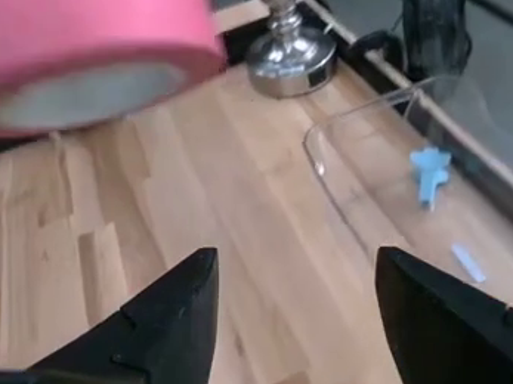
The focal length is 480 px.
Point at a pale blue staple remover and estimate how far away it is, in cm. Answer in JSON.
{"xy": [427, 169], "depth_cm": 45.9}
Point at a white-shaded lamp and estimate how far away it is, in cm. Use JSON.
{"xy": [287, 45], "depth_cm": 65.0}
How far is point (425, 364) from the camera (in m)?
0.082
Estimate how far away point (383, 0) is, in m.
2.512
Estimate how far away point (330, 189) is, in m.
0.524
